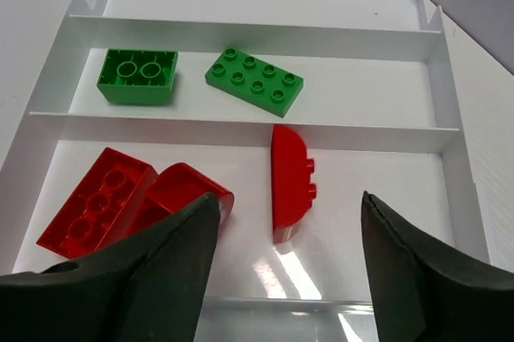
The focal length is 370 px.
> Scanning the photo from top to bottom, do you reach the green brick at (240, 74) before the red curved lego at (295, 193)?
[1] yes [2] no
1
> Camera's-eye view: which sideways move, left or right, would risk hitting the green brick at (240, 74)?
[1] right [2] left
2
